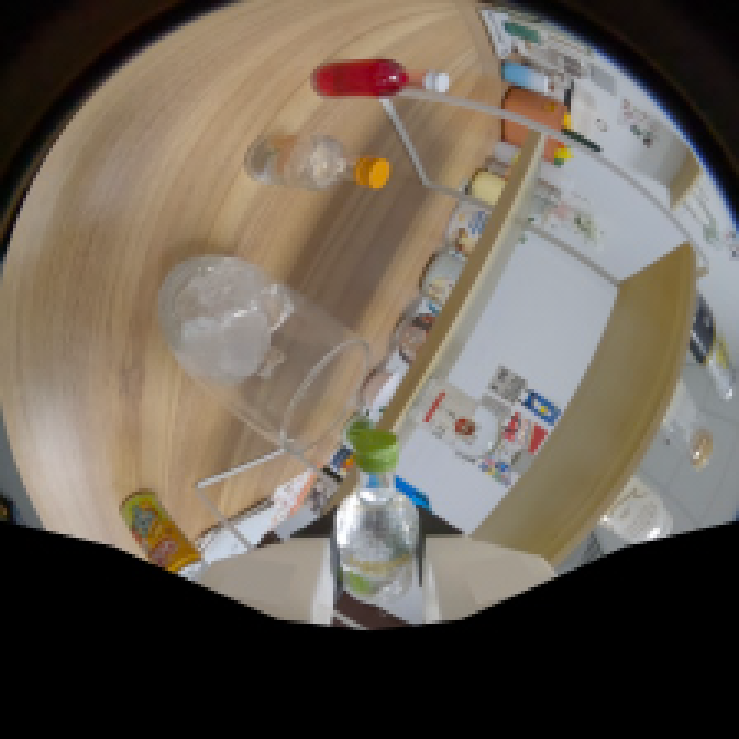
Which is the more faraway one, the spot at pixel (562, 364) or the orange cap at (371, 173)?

spot at pixel (562, 364)

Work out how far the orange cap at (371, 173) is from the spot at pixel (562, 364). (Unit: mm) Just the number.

2015

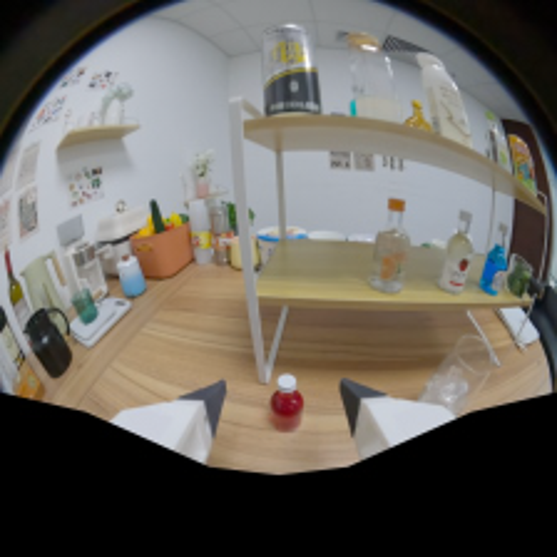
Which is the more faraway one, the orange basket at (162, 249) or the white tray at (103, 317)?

orange basket

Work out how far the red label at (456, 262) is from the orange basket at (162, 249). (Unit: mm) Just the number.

680

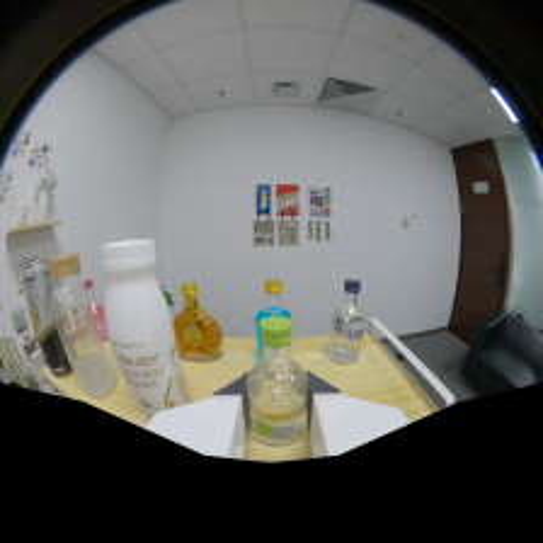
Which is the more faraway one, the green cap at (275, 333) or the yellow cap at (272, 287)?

yellow cap

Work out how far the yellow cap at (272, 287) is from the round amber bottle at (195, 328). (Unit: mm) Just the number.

101

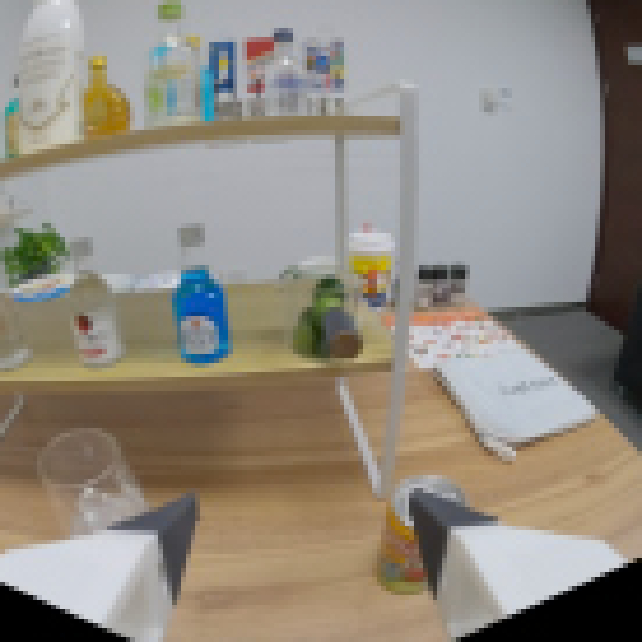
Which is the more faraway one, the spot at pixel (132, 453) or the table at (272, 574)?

spot at pixel (132, 453)

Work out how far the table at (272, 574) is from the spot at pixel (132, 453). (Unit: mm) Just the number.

223

